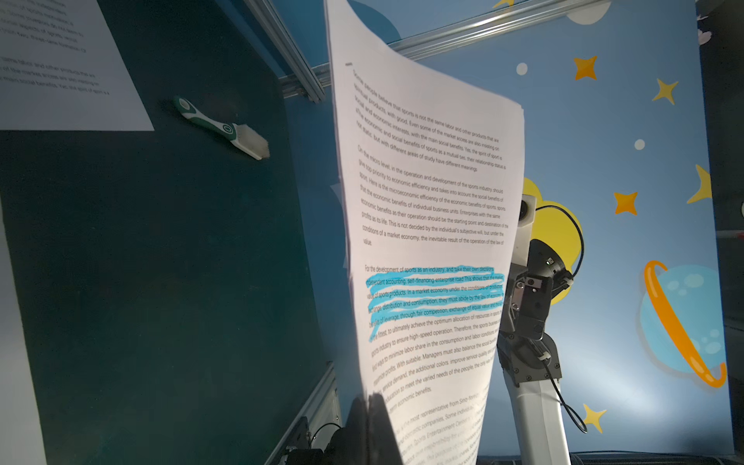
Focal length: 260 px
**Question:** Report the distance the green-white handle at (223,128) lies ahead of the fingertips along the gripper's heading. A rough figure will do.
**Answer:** 0.37 metres

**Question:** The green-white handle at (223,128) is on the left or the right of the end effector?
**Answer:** Left

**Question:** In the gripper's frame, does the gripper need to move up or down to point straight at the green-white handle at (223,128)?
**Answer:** Up

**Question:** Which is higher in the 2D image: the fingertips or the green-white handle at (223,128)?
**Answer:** The green-white handle at (223,128)

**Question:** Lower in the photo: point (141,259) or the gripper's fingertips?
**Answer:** The gripper's fingertips

